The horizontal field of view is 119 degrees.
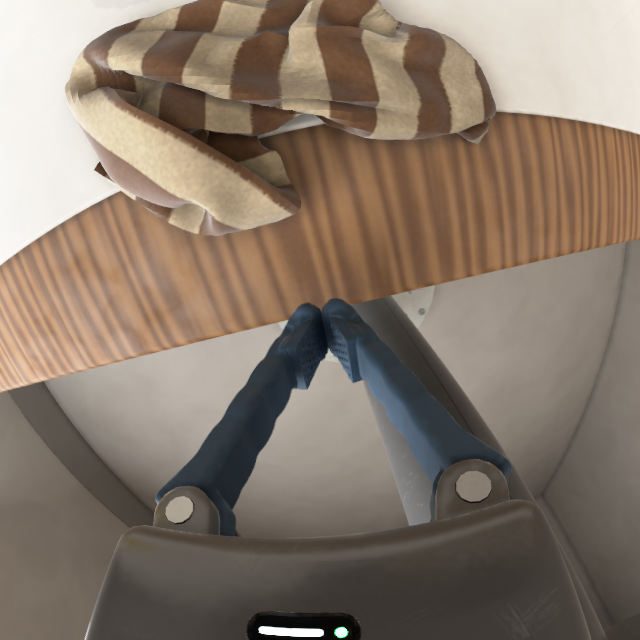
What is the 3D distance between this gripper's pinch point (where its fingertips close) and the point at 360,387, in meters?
1.051

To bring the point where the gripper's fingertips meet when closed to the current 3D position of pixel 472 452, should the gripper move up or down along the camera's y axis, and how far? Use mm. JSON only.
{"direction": "down", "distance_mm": 33}

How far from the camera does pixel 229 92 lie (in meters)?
0.113

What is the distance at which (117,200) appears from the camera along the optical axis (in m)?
0.158

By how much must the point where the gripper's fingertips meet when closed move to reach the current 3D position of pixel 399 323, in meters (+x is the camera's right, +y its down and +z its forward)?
(0.151, 0.004, 0.406)

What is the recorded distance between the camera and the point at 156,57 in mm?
95

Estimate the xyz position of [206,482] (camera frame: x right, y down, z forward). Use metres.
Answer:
(-0.034, 0.049, 0.079)

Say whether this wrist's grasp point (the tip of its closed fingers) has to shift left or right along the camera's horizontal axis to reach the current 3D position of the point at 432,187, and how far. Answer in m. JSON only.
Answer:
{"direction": "right", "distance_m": 0.069}

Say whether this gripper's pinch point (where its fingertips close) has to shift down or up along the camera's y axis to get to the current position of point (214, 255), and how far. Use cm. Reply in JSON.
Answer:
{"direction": "up", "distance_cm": 4.3}

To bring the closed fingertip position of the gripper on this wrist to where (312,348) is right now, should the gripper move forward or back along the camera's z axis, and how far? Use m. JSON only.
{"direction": "back", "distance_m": 0.022}

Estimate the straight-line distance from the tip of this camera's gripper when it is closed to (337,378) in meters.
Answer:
1.001

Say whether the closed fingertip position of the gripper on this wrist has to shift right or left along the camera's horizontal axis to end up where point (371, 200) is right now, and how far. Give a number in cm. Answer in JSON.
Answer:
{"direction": "right", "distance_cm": 2.9}

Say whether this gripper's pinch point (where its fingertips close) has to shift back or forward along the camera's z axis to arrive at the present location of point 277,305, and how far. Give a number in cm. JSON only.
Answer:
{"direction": "forward", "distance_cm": 2.5}

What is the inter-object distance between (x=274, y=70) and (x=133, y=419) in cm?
146.0

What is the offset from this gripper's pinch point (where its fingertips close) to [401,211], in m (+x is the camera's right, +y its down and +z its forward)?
(0.048, -0.071, 0.004)

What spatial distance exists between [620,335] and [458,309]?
121.7cm

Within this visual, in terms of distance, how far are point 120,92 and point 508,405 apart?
1748 millimetres

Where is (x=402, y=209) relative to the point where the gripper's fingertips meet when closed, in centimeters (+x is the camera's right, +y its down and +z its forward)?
(4.9, -7.2, 0.4)

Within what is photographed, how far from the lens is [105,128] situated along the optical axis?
0.105 m

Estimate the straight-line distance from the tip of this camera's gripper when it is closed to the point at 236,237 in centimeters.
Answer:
7.6
